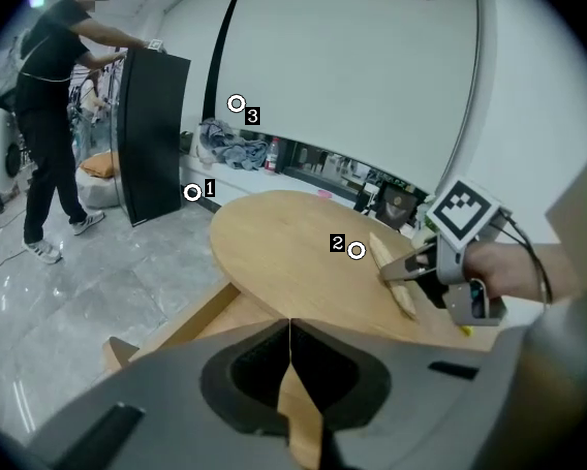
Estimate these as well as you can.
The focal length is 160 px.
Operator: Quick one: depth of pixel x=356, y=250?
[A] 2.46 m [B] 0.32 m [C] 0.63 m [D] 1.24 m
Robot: [B] 0.32 m
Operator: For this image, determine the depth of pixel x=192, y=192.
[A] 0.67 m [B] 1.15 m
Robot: [B] 1.15 m
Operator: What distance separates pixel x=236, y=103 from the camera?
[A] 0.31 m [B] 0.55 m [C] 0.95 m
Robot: [C] 0.95 m
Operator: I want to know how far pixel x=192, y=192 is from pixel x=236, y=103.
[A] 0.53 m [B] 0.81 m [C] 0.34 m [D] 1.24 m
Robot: [B] 0.81 m
